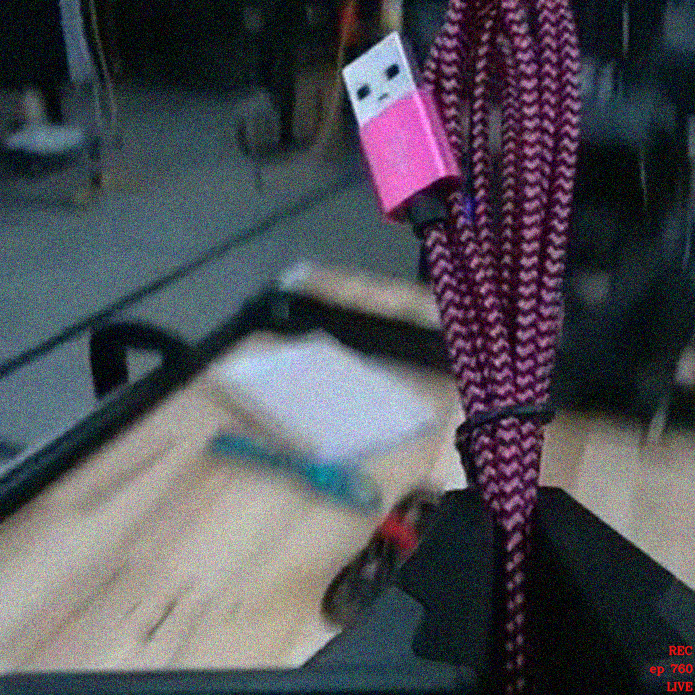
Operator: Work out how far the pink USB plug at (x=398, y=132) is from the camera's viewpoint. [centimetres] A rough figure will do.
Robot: 11 cm
